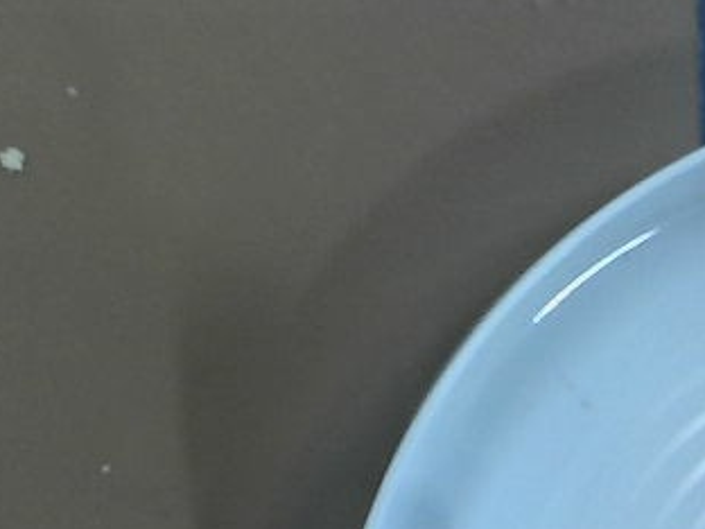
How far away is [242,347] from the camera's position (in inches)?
6.70

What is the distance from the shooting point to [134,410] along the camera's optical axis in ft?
0.552

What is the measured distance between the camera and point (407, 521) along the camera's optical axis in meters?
0.173

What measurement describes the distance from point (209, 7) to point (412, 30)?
0.033 meters

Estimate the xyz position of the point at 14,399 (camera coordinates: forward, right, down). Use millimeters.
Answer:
(164, -52, 21)

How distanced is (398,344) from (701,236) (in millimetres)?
53

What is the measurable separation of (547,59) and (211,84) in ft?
0.183

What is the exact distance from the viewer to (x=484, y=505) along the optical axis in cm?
17.7

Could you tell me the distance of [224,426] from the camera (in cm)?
17.2

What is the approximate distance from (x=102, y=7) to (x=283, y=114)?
0.106 feet

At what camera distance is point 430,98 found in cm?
16.9

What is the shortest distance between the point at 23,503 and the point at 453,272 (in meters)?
0.078

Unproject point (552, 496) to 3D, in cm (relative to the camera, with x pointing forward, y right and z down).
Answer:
(18.0, 3.3, 3.8)

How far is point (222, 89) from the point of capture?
0.162 metres

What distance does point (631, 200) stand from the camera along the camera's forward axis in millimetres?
170

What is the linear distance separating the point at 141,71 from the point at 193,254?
0.098 feet

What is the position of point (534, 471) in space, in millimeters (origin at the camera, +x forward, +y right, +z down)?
(179, 30, 34)

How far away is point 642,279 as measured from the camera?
0.579 feet
